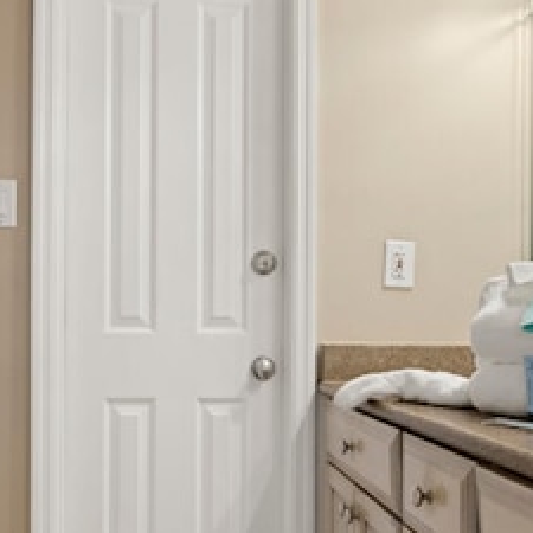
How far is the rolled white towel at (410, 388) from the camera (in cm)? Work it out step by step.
Edge pixels: (336, 390), (470, 388)
Physical size ≈ 26.2 cm
Size in pixels = √((470 - 336)² + (390 - 388)²) = 134 px
Focal length ≈ 720 px
Distance from the camera = focal length × physical size / size in pixels = 720 × 26.2 / 134 = 140.8 cm
